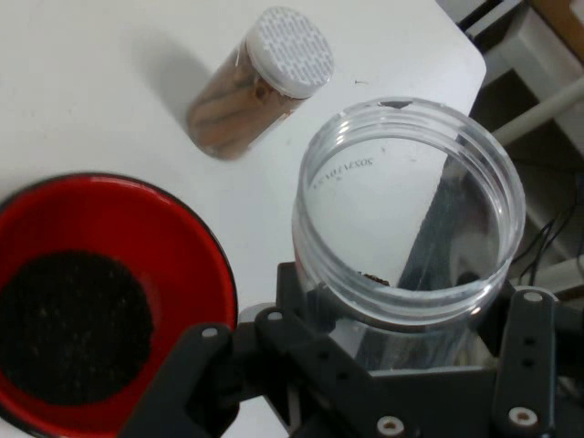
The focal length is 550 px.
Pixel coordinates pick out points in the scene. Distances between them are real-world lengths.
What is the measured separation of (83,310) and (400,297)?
0.245 metres

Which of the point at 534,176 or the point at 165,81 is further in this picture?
the point at 534,176

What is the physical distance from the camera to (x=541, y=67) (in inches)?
45.36

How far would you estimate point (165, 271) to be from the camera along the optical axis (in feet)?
1.211

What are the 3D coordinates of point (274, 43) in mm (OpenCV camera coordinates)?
(-12, -117, 369)

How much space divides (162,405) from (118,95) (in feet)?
1.179

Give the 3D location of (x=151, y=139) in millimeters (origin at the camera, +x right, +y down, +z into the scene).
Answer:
(-109, -61, 427)

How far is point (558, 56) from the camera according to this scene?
1215 millimetres

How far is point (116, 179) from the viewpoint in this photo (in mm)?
330

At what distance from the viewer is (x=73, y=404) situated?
0.312 m

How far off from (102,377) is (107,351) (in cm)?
1.5

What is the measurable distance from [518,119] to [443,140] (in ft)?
3.637

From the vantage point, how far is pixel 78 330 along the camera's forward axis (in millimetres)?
328

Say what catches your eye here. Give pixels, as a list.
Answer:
- open clear jar (410,220)

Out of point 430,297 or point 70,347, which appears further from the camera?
point 70,347

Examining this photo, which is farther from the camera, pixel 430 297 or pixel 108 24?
pixel 108 24

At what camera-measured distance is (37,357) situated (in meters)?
0.309

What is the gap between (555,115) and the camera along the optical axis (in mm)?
1156
